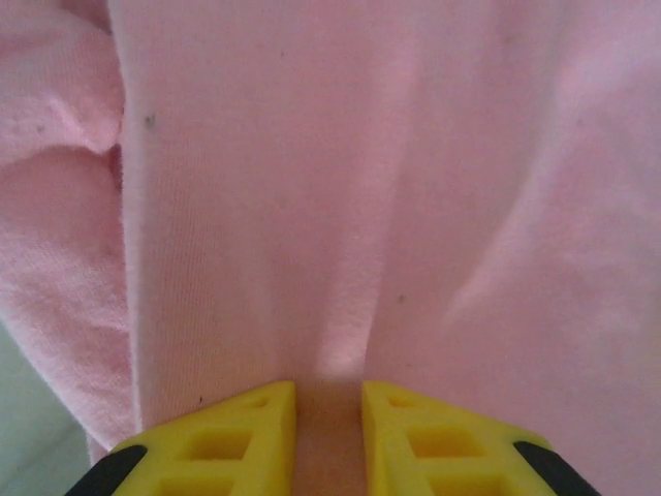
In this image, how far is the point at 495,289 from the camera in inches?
4.51

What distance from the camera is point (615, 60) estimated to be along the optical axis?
131mm

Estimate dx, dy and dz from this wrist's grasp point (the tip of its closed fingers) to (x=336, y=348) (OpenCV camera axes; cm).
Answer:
(0.2, -1.2, 0.2)

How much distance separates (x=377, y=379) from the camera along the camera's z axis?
9.9 centimetres

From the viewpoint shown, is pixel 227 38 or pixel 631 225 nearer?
pixel 227 38

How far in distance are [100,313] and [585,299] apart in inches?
5.21

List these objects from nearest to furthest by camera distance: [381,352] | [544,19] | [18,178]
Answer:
[18,178], [381,352], [544,19]

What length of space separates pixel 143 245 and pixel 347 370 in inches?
2.09

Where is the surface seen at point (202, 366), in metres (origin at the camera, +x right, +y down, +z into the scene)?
(-0.025, 0.024, 0.085)

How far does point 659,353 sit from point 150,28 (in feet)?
0.554

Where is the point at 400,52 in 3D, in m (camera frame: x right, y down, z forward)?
(0.020, -0.053, 0.109)

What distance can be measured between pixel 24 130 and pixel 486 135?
113 millimetres

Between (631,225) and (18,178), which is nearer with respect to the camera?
(18,178)

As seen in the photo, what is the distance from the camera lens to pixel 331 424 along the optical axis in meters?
0.094

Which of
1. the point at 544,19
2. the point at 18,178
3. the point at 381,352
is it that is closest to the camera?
the point at 18,178

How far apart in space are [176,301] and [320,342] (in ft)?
0.110

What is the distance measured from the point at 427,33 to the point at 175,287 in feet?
0.309

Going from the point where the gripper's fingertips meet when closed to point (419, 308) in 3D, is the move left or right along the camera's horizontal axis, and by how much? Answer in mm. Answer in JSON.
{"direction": "right", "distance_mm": 24}

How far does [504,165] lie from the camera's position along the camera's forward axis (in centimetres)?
11.8

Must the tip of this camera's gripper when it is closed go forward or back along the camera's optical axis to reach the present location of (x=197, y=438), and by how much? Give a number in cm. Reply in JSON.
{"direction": "back", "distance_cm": 2.3}

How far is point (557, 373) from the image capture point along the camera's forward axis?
0.389 feet

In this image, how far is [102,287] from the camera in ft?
0.269

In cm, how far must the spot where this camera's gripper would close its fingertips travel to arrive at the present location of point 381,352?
1.8

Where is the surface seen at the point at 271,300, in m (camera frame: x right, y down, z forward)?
(-0.012, 0.012, 0.093)

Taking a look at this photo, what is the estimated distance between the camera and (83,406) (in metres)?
0.079

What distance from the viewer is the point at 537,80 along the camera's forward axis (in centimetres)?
12.4
